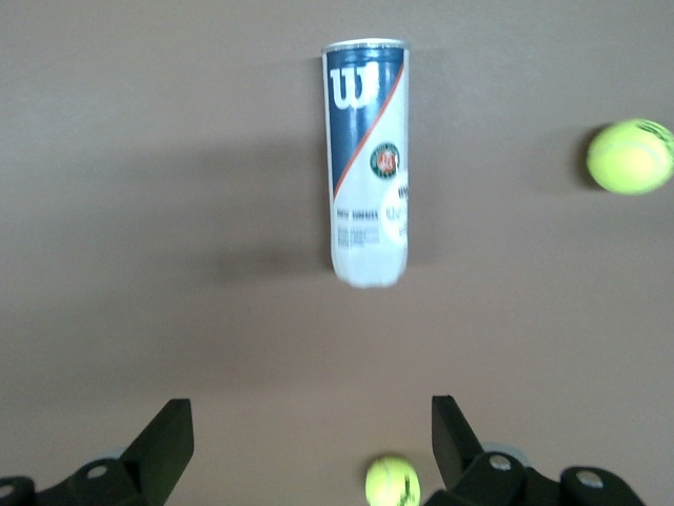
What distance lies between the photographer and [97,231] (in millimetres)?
435

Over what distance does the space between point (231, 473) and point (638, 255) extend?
22.13 inches

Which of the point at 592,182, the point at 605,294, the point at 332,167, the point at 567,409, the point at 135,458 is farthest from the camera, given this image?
the point at 567,409

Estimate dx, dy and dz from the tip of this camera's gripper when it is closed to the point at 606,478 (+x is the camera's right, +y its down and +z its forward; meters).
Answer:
(0.073, -0.008, -0.070)

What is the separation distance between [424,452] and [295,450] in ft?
0.552

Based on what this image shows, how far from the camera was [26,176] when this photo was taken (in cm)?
41.7

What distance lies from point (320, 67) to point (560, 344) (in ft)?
1.320

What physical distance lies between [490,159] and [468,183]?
31mm

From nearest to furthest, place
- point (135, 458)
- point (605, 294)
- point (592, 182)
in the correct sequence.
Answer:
1. point (135, 458)
2. point (592, 182)
3. point (605, 294)

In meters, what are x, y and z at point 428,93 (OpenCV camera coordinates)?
(0.084, -0.154, 0.387)

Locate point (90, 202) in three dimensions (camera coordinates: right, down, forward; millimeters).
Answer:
(-262, -54, 425)

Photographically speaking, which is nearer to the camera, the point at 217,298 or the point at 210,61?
the point at 210,61

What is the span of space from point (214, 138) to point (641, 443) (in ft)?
2.074

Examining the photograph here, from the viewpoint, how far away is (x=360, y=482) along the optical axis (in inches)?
21.40

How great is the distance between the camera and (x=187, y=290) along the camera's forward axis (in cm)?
45.6

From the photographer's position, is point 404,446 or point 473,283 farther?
point 404,446

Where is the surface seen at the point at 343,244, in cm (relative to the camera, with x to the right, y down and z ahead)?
(0.4, -1.0, 37.3)

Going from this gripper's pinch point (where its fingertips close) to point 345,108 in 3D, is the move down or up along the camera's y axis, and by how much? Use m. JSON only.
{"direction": "up", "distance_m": 0.179}

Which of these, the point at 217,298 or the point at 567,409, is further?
the point at 567,409

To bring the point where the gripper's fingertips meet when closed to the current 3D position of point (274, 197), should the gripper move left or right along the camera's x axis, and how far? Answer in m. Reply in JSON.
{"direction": "left", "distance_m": 0.057}

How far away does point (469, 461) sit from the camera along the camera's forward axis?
0.113 meters

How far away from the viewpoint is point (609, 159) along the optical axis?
36.1 centimetres

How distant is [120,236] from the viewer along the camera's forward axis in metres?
0.437

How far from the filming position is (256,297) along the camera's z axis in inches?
18.04

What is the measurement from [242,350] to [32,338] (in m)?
0.251

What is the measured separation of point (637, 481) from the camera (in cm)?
53.6

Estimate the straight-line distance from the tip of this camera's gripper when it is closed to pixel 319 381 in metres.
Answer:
0.342
